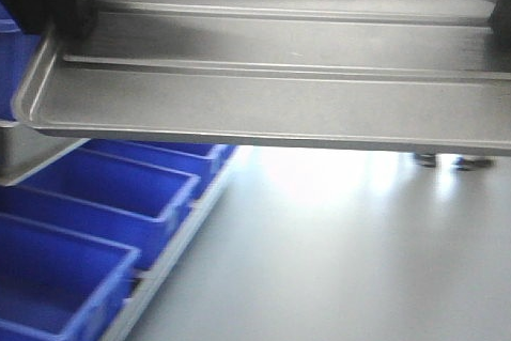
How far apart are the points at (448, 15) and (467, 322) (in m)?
1.500
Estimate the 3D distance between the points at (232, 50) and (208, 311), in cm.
151.8
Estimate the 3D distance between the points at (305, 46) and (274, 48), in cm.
1.6
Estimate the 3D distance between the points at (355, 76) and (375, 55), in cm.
1.9
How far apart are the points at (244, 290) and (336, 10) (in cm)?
155.7
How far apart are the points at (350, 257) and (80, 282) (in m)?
1.000
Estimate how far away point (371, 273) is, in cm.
188.0
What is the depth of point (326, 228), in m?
2.195
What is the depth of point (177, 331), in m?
1.585
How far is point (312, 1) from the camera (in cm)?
28.5
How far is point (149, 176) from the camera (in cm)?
173.4
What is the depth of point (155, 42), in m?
0.262
